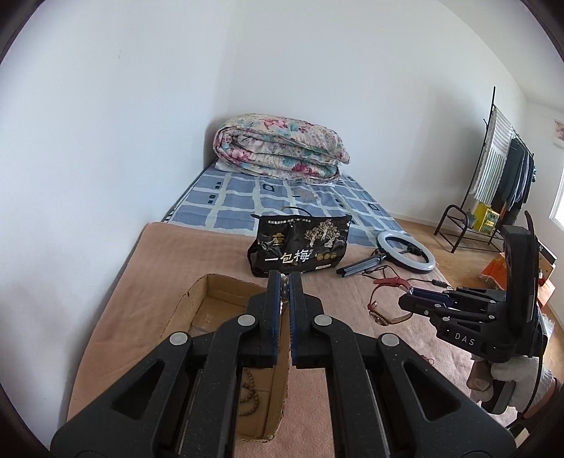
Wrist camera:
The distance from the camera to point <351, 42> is 46 in.
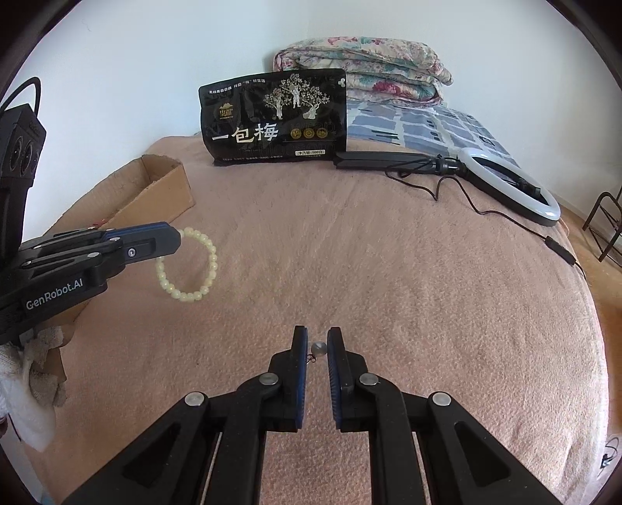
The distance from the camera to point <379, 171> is 13 in.
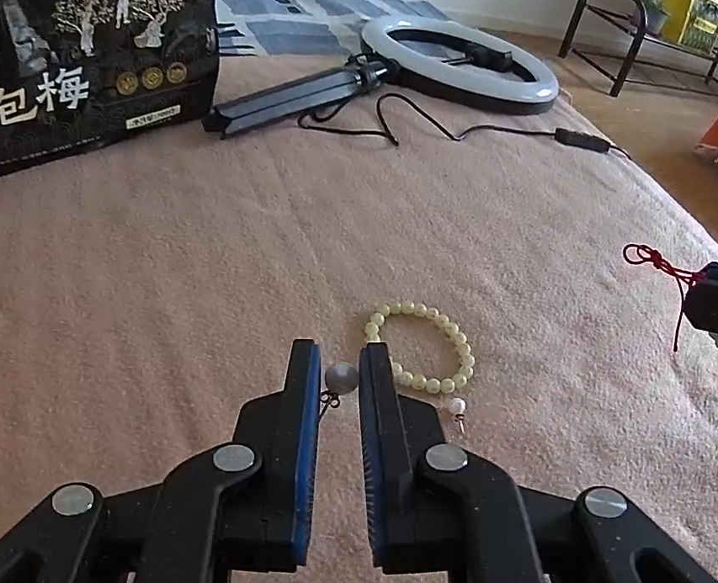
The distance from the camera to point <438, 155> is 17 in.
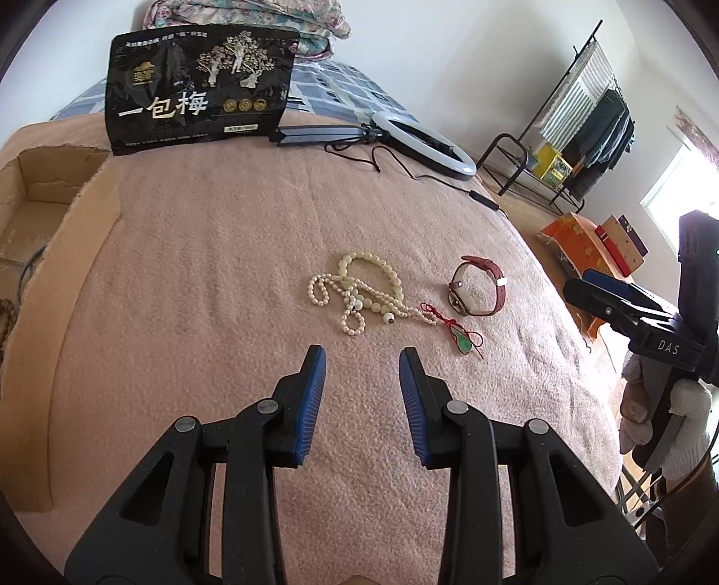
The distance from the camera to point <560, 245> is 53 in.
